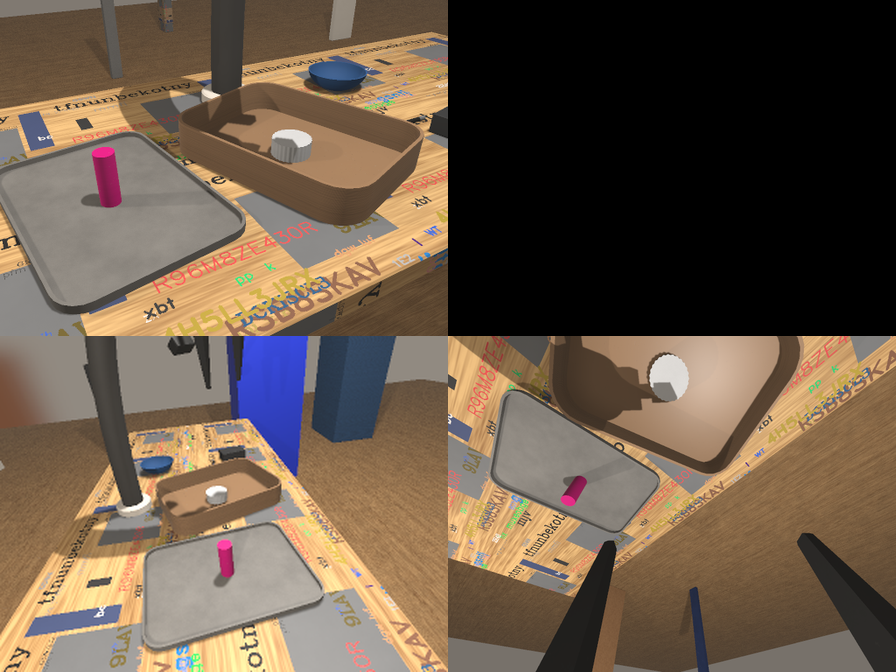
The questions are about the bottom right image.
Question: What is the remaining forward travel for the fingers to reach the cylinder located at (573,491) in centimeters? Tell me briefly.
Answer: Around 22.8cm forward.

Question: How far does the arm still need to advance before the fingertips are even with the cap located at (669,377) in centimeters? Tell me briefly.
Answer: 25.6cm from the fingertips.

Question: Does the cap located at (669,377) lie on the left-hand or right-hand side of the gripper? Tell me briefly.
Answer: Confirmed: left.

